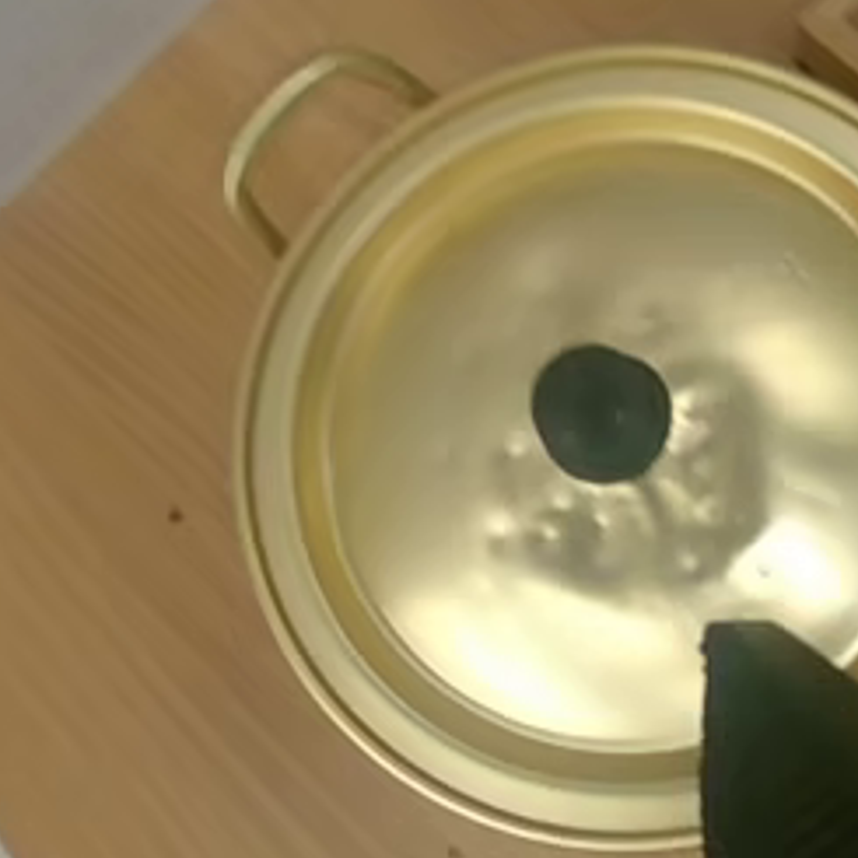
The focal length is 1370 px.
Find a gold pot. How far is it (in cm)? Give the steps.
Position in the image: (646, 348)
Opposite edges: (637, 50), (665, 845)
Size in pixels = sqrt((665 - 637)^2 + (845 - 50)^2) = 795 px
Physical size ≈ 16.9 cm
Depth = focal length * physical size / size in pixels = 1370 * 16.9 / 795 = 29.1 cm
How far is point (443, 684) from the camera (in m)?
0.294
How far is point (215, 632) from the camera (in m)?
0.381
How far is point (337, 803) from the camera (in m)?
0.362
